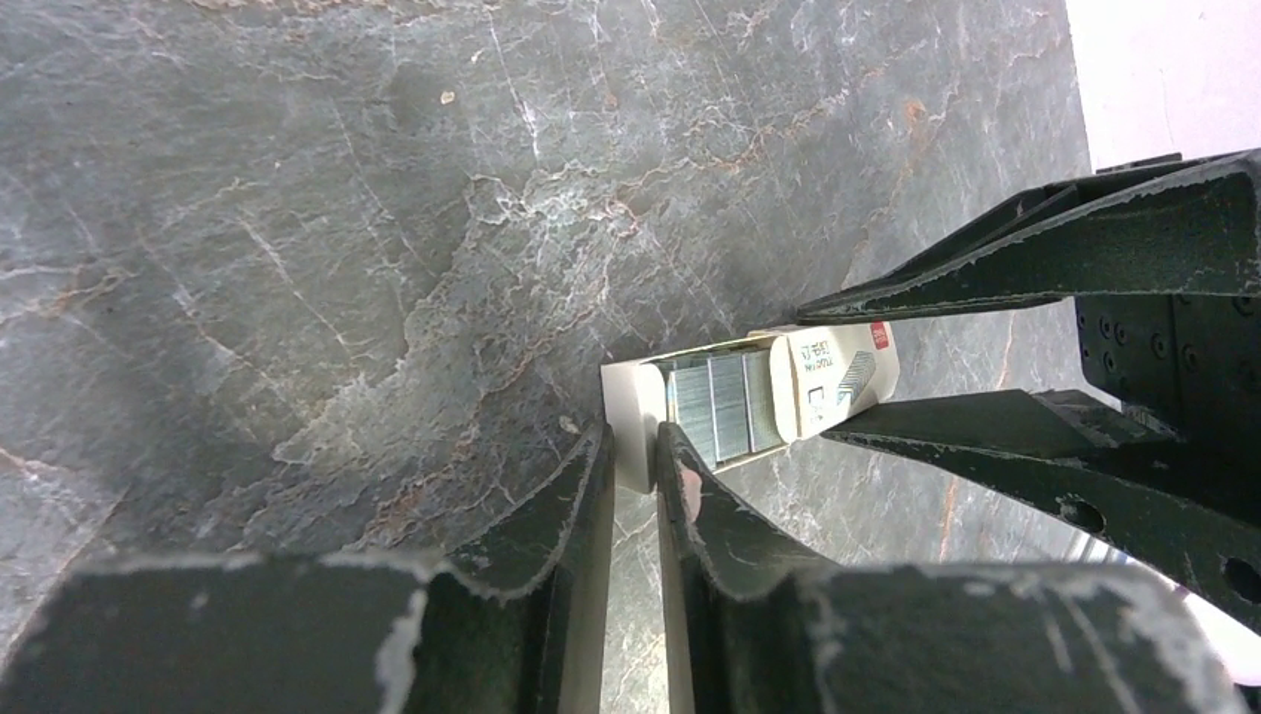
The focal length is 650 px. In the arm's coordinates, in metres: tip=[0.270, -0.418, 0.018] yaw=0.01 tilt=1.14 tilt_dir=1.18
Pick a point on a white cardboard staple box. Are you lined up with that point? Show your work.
White cardboard staple box: pixel (833, 363)
Going straight down, the gripper lands at: (610, 438)
Offset right in the picture ≈ 0.069 m
Offset up in the picture ≈ 0.021 m
Picture right, in the arm's axes = (cos(yaw), sin(yaw)) = (cos(0.01), sin(0.01)) = (1.000, 0.010)
Picture up, in the arm's axes = (-sin(yaw), cos(yaw)) = (-0.010, 1.000)
Move = offset right × picture right + offset up × picture up = 0.069 × (1.000, 0.010) + 0.021 × (-0.010, 1.000) = (0.069, 0.022) m
Goal = tip + move = (0.270, -0.418) + (0.069, 0.022) = (0.339, -0.396) m
Length of the move = √(0.069² + 0.022²) = 0.072 m
Lined up (within 0.02 m)? 0.072 ≥ 0.02, so no
